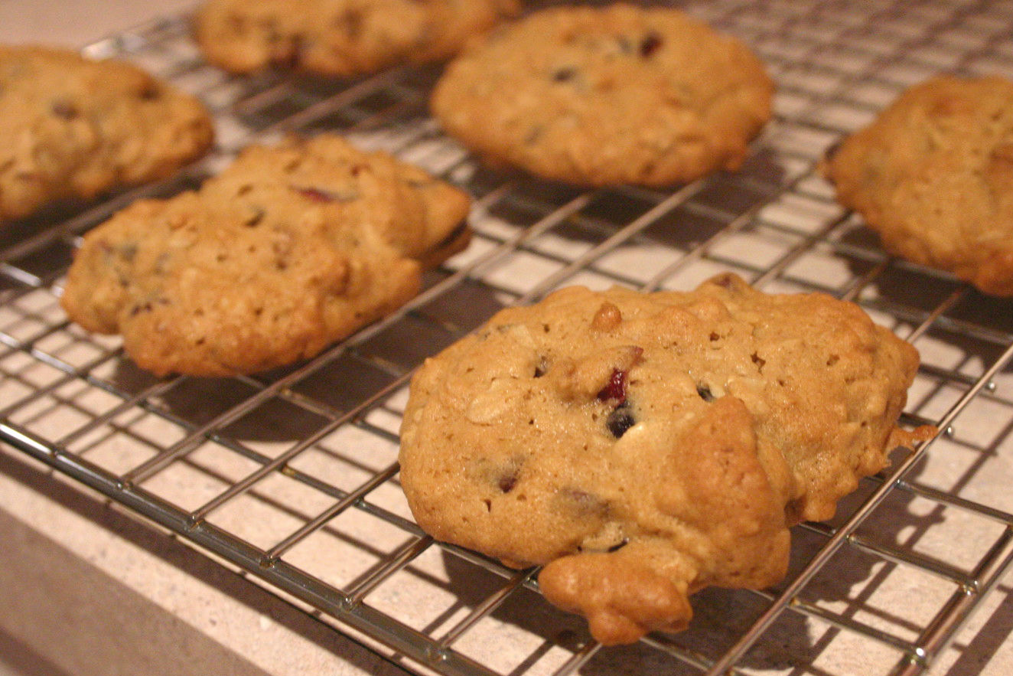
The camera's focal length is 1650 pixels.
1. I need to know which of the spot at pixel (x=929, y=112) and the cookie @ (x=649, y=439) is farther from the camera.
The spot at pixel (x=929, y=112)
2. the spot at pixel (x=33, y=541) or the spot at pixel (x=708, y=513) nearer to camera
The spot at pixel (x=708, y=513)
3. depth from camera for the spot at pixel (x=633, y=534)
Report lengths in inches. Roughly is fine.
9 in
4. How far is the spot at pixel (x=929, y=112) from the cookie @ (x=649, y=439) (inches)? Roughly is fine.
4 in
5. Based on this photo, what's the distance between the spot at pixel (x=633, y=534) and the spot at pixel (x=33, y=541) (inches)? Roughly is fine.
4 in
